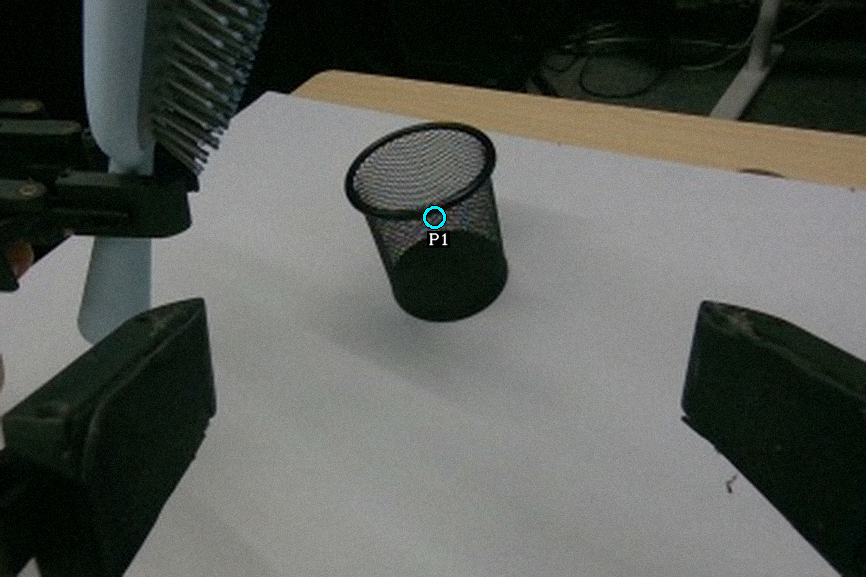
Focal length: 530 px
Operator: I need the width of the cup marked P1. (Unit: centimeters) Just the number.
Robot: 7.6
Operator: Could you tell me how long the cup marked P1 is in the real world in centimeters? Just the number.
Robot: 12.6
